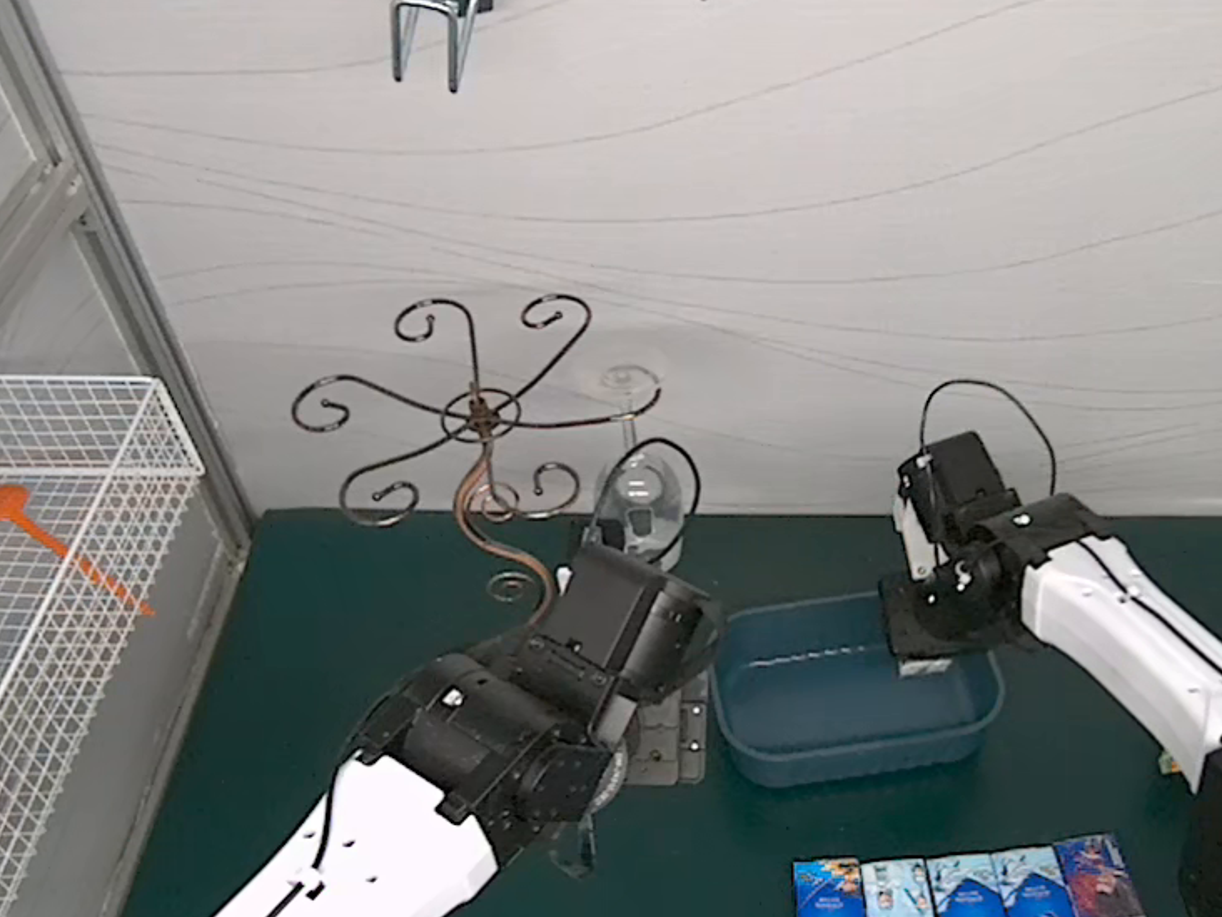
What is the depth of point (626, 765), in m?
0.578
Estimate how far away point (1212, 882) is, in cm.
63.4
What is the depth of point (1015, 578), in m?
0.752
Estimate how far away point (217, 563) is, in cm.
124.0
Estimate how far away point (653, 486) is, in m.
0.942
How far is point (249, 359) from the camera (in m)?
1.108
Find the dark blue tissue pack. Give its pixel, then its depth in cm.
(828, 892), 94.4 cm
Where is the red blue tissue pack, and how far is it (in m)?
(1095, 866), 0.959 m
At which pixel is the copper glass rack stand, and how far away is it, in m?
(491, 411), 0.868 m
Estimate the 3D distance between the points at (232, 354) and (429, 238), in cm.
23.4
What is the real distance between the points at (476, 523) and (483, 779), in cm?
48.6
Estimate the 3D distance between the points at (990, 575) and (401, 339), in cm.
47.3
